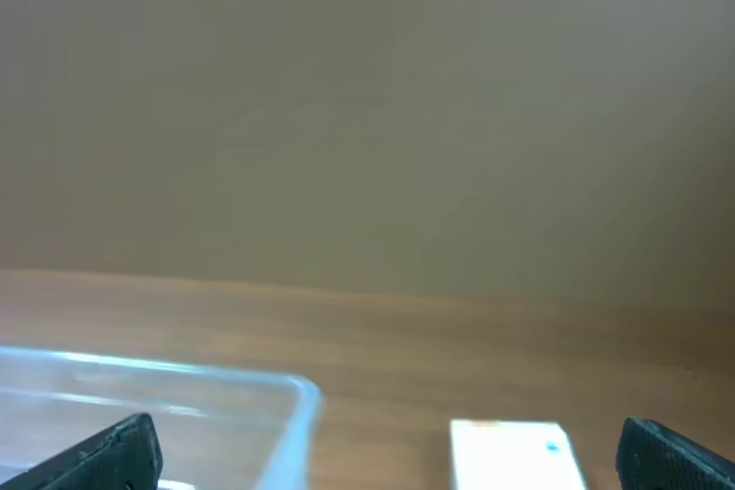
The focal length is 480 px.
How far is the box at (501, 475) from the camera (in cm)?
31.0
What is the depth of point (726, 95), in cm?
51.8
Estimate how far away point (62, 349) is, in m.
0.502
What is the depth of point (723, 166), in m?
0.546
